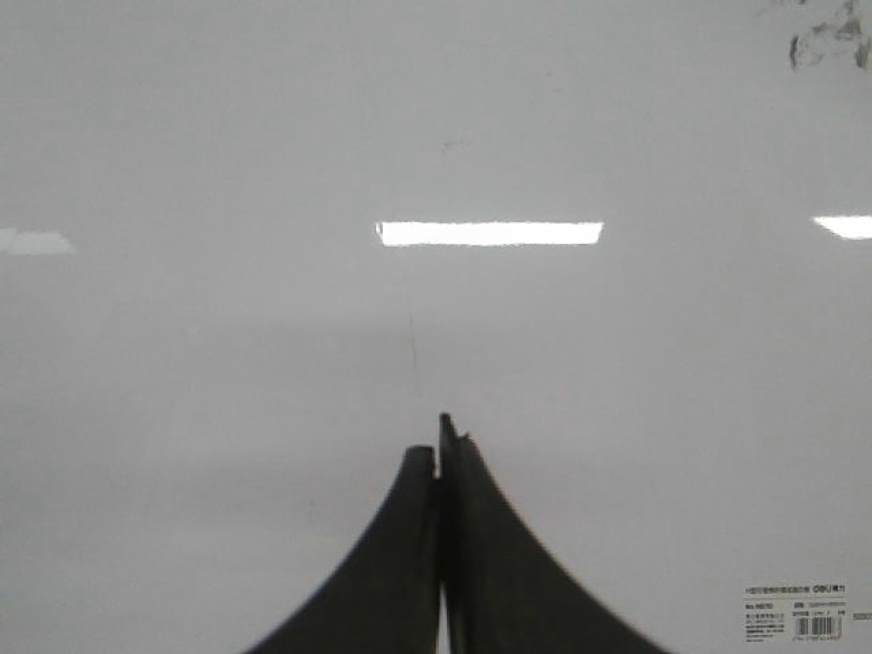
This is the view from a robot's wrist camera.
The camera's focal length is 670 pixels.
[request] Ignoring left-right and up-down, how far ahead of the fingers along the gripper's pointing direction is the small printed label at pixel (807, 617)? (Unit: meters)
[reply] 0.175
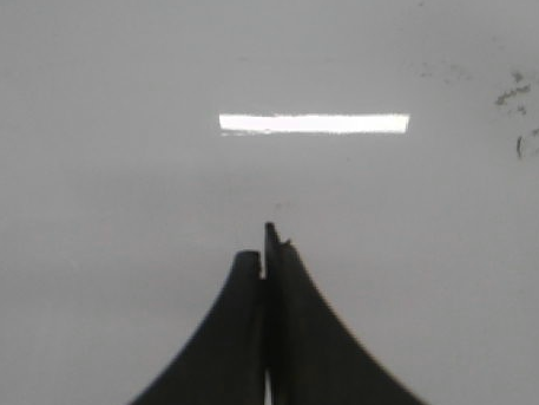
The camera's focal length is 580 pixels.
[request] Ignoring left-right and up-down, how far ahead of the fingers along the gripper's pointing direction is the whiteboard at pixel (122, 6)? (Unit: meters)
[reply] 0.294
